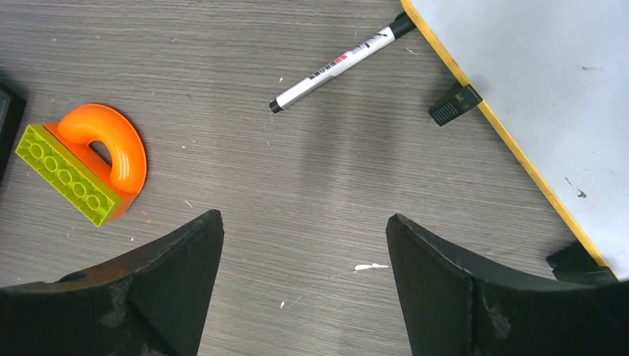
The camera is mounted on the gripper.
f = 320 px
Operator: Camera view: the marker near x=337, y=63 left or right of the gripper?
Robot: right
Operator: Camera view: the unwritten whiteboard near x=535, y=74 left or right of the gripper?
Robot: right
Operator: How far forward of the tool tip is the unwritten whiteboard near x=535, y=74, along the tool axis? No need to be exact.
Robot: 0.07 meters
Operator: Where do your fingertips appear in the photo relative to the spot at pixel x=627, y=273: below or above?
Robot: above
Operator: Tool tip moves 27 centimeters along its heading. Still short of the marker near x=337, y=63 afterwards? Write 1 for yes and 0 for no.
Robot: 0
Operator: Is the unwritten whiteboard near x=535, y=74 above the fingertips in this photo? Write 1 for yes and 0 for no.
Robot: 1
